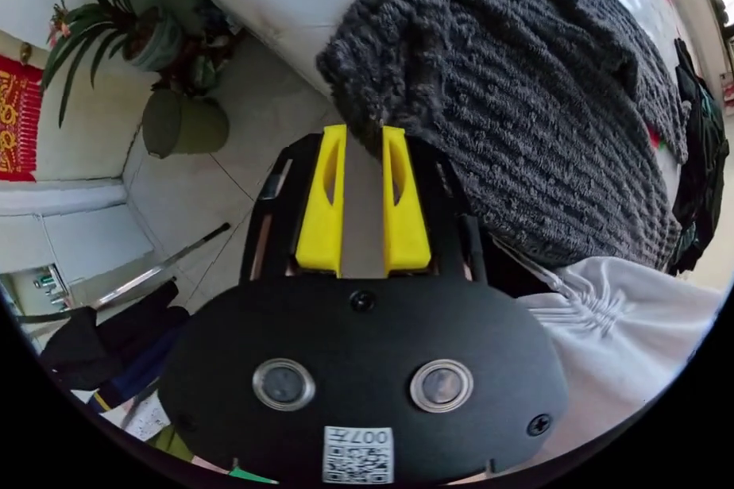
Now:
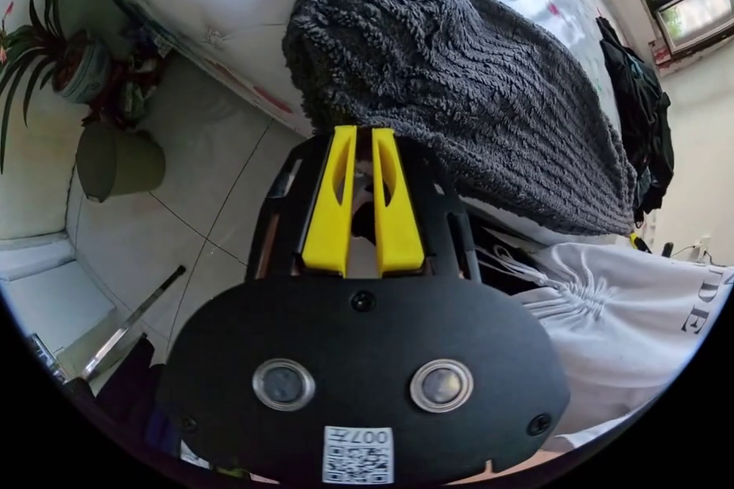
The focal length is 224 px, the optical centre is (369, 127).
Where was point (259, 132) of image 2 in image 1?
[320, 112]
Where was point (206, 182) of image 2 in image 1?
[265, 151]
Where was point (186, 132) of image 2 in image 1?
[252, 103]
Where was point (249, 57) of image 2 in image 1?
[301, 55]
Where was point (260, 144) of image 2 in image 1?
[320, 123]
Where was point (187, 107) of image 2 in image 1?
[256, 81]
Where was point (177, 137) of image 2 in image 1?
[243, 107]
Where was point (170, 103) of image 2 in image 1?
[239, 75]
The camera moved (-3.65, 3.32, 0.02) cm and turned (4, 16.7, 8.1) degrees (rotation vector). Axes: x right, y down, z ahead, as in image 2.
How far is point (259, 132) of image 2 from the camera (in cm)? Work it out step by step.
Same point in image 1: (320, 112)
Lens distortion: too large to triangulate
Depth ~ 114.5 cm
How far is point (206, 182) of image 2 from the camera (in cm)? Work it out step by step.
Same point in image 1: (265, 151)
Lens distortion: too large to triangulate
Depth ~ 101.4 cm
